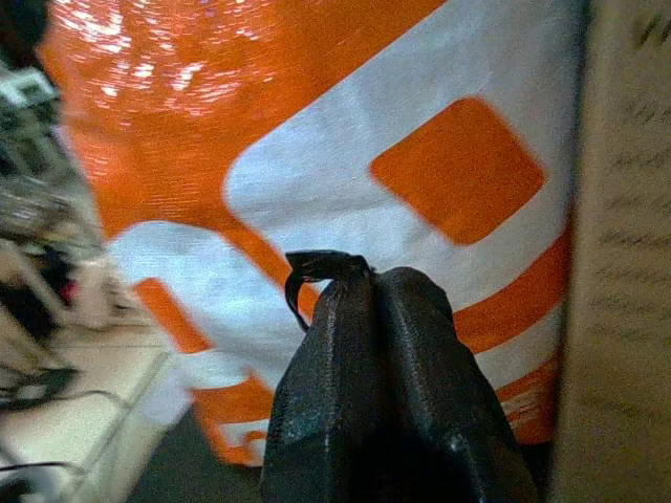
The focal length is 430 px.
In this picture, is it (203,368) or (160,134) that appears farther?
(203,368)

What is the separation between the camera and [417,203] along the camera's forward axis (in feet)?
0.584

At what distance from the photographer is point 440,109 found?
0.526ft

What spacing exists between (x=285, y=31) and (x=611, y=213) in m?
0.128

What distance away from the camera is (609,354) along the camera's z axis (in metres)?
0.171

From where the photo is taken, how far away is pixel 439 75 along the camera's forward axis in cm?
15.5

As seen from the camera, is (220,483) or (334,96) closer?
(334,96)

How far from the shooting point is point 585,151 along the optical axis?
0.464 ft

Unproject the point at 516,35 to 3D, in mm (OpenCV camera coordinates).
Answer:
(65, -76, 152)

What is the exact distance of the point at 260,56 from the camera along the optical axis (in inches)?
6.24

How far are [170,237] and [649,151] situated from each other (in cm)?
21.1

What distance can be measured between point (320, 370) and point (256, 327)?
18.4 centimetres

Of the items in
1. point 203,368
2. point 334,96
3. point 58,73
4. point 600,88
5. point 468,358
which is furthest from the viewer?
point 203,368

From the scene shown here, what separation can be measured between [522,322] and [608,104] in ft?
0.389

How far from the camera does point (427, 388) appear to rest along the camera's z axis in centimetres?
6.0

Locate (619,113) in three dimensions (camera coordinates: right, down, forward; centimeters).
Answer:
(8.2, -3.8, 12.3)

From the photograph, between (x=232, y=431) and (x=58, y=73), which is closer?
(x=58, y=73)

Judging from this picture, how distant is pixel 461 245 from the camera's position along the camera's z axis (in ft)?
0.613

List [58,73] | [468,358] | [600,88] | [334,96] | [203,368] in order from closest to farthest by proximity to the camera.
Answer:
[468,358], [600,88], [334,96], [58,73], [203,368]

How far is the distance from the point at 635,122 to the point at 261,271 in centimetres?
16.5

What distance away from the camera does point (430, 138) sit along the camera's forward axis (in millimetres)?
165

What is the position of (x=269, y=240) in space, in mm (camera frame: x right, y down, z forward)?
(-32, -2, 205)

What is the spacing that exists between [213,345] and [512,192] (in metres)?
0.192
